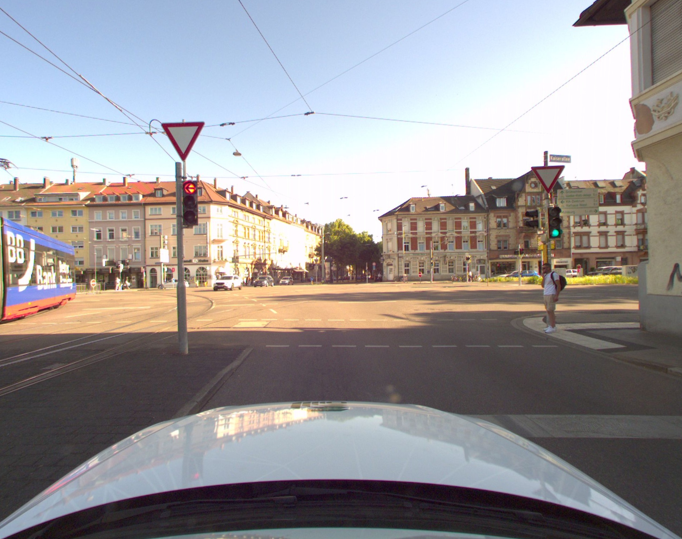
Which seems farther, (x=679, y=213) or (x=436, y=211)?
(x=436, y=211)

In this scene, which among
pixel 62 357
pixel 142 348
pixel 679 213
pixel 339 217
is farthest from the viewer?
pixel 339 217

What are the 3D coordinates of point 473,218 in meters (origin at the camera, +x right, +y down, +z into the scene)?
(21.97, -8.46, 59.45)

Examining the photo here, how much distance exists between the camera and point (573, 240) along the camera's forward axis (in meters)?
60.3

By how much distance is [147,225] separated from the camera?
55765 mm

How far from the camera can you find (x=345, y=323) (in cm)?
993

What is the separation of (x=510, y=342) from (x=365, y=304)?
28.5 ft

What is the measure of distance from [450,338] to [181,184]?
659 centimetres

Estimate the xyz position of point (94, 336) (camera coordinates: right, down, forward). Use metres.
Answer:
(-5.98, 1.61, 7.79)

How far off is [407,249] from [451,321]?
55093mm

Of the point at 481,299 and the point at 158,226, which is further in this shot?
the point at 158,226

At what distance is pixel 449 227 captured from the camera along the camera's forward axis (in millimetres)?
59308

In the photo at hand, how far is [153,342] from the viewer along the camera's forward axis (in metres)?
7.07

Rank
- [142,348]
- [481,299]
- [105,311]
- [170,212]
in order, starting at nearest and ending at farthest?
[142,348] → [105,311] → [481,299] → [170,212]

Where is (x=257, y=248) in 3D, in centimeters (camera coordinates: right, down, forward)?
(-1752, -438, 6944)

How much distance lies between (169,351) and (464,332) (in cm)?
673

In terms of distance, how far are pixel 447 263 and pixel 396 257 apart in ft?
28.3

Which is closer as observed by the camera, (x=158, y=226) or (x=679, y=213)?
(x=679, y=213)

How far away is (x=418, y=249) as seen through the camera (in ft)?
192

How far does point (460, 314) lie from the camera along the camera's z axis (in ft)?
40.3

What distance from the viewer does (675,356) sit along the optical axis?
239 inches

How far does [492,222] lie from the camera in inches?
2345

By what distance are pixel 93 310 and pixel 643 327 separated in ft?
61.7
